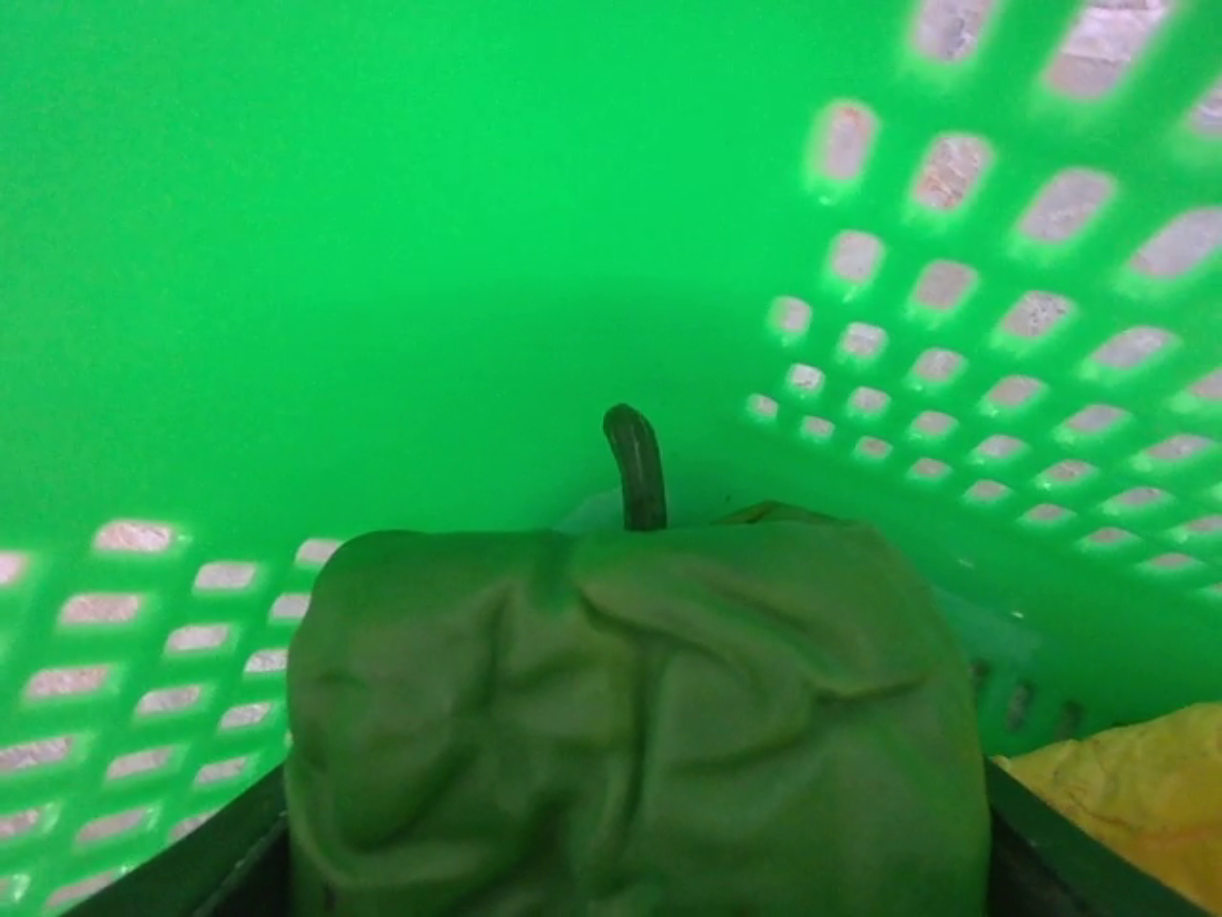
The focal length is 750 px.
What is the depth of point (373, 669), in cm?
6.5
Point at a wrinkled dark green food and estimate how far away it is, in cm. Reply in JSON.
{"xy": [631, 707], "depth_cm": 6.6}
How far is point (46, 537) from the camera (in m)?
0.062
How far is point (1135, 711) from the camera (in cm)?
10.6
